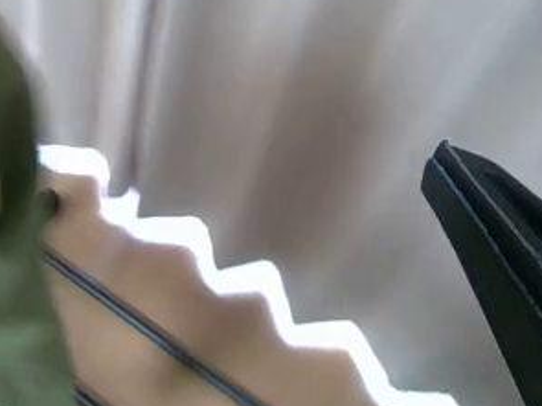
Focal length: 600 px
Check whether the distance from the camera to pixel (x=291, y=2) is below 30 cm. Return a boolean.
false
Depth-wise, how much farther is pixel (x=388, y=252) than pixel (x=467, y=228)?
66.1 cm
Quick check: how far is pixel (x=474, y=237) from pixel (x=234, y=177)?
70.6 cm
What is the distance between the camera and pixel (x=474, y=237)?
18.0 cm
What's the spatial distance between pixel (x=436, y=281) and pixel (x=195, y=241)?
38.6 cm
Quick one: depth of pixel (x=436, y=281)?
85.3 cm
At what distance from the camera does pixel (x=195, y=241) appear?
101.5 cm
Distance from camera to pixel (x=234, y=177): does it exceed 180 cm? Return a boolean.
false
